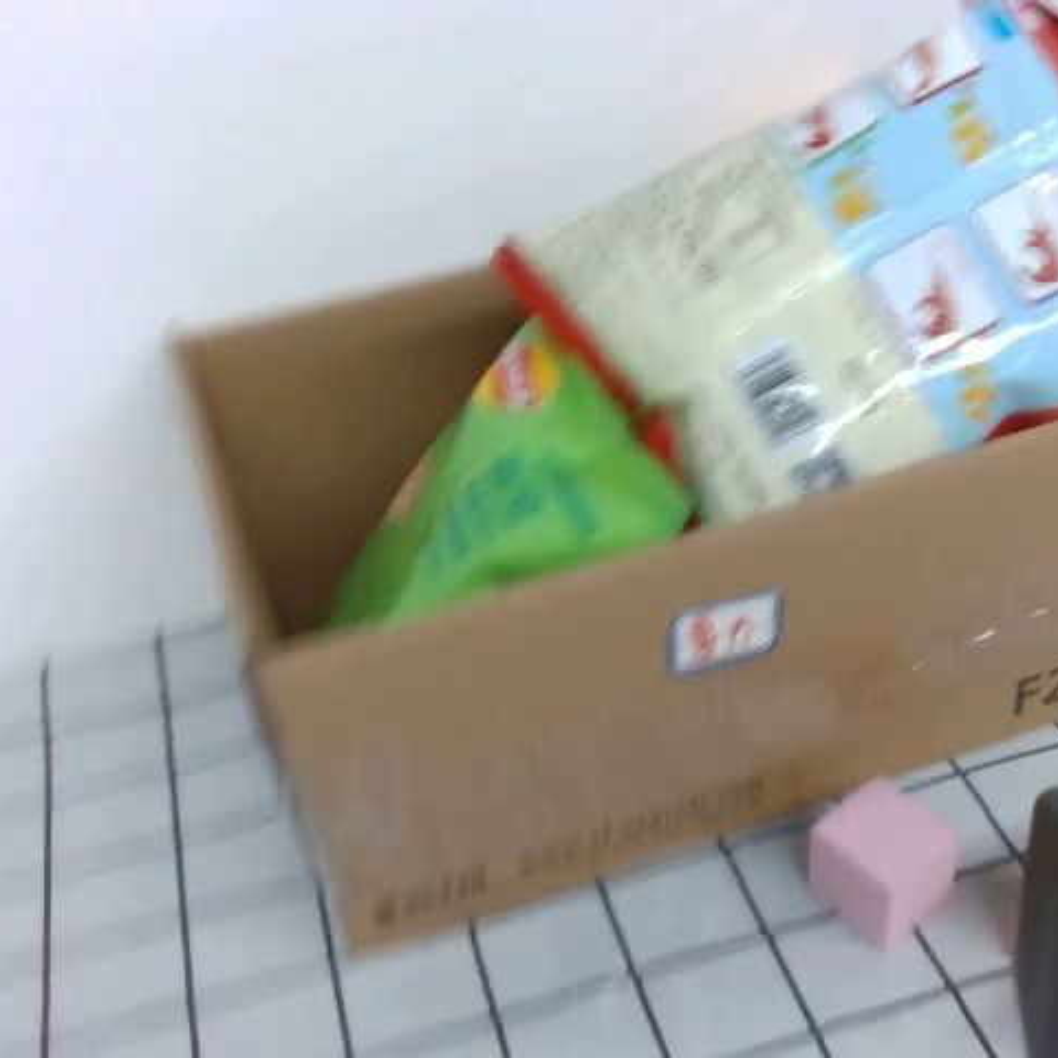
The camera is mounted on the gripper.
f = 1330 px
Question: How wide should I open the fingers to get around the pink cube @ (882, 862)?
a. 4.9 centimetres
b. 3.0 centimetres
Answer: a

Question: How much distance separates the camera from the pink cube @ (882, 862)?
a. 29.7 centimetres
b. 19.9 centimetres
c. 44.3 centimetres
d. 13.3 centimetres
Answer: c

